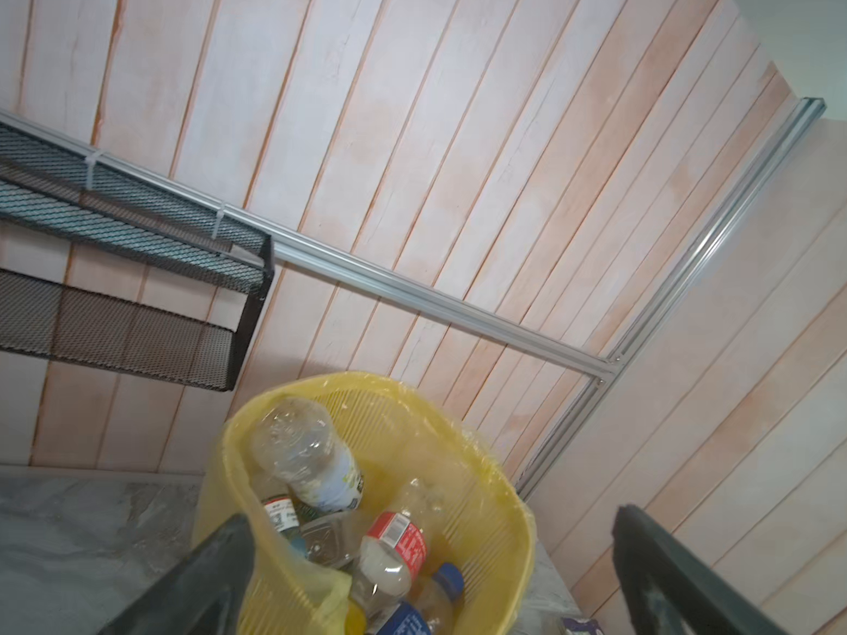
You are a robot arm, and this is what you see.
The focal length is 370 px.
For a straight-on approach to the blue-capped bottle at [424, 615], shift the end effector 0.2 in to the left and 11.7 in down.
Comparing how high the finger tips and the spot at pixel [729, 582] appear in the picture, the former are higher.
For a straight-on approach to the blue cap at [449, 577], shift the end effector 0.8 in to the right and 12.3 in down.
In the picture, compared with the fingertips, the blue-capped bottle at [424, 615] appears lower.
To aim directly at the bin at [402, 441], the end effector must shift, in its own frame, down.
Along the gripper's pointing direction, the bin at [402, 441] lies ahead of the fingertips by 10.9 in.
